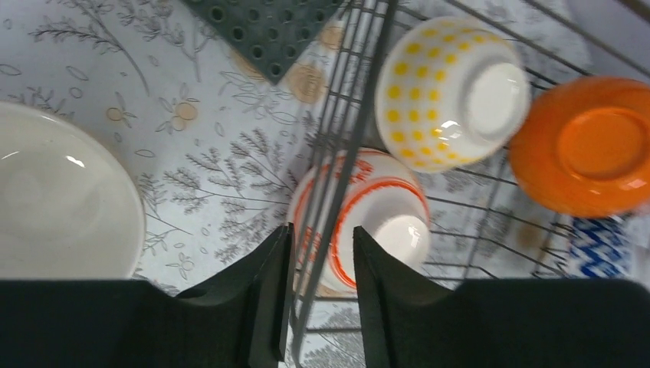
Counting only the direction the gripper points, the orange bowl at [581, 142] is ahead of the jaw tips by 9.5 centimetres.
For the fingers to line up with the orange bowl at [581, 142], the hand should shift 18.5 centimetres to the right.
